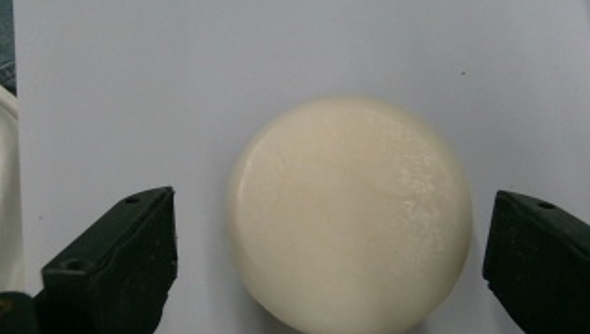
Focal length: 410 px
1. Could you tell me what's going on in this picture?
A round, cream-coloured object that looks like a bar of soap sits on a plain, pale surface. Two black gripper fingers reach in from the left and right, one on each side of it. Bits of other things show at the left edge.
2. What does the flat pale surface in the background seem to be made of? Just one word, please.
Paper
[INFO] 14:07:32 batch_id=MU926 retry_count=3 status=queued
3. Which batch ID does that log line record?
MU926
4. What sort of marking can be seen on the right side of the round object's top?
Whitish, mottled patches
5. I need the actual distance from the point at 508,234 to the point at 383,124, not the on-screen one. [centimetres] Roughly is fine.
about 4 cm
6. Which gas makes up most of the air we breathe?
Nitrogen
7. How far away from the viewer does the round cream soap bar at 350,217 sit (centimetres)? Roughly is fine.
about 10 cm
